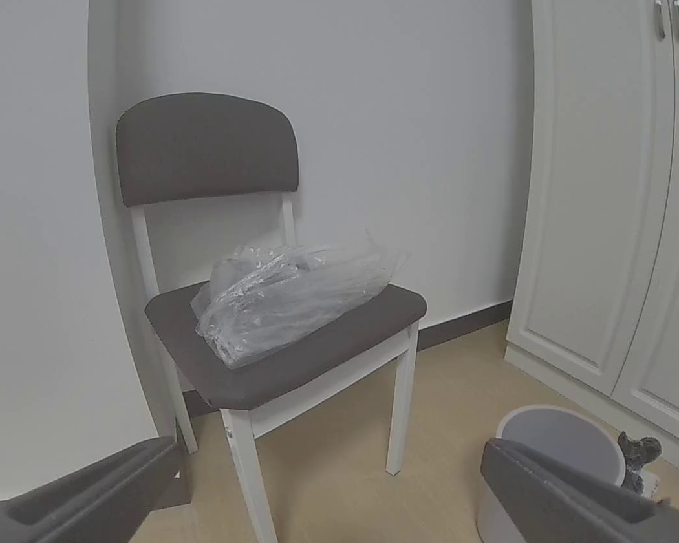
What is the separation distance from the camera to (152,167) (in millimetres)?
526

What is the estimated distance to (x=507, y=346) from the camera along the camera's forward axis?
42.82 inches

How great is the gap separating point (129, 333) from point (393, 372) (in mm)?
814

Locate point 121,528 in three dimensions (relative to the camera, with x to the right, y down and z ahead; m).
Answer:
(-0.052, 0.062, 0.058)

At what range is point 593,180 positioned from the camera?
72.4 cm

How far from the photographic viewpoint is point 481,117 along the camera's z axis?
1017 mm

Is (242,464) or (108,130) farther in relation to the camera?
(108,130)

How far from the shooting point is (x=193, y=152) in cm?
57.4

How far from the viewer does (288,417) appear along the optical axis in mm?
400

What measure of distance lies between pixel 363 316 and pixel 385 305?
58 millimetres

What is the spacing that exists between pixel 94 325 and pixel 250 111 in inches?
19.85

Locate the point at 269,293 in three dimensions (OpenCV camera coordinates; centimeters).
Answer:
(-8.0, 2.5, 37.7)

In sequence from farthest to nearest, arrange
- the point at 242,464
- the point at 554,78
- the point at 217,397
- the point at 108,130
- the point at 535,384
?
the point at 535,384, the point at 554,78, the point at 108,130, the point at 242,464, the point at 217,397

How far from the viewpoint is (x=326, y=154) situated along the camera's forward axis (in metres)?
0.818

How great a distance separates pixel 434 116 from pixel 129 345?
96.8 centimetres

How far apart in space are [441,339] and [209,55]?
115.7 cm

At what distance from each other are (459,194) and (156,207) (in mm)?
897

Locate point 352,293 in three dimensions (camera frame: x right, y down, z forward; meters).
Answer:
(0.017, 0.029, 0.436)

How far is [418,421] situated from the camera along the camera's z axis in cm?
84.6

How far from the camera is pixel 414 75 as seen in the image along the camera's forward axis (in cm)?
86.1

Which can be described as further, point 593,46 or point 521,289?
point 521,289

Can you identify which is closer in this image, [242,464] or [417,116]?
[242,464]

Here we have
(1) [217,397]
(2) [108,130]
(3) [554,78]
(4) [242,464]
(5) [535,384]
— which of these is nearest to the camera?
(1) [217,397]
